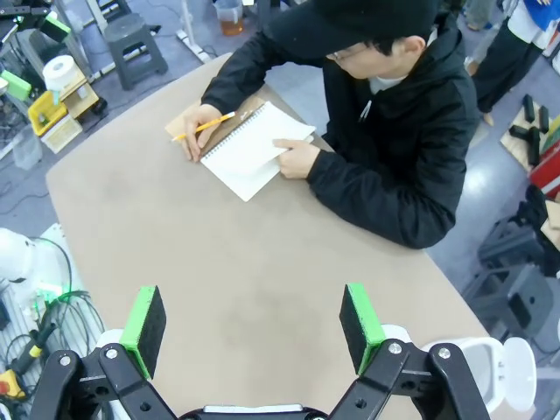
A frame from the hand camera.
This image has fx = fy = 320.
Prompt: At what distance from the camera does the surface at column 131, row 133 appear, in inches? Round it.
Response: 27 inches

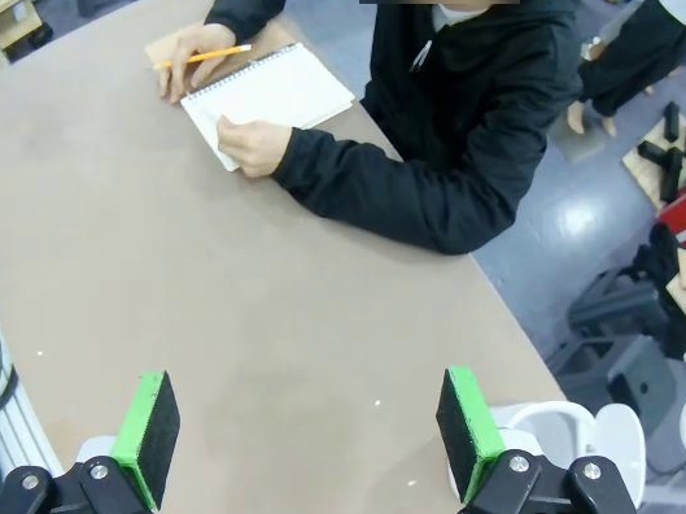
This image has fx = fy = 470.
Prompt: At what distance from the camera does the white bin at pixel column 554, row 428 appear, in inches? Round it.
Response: 19 inches

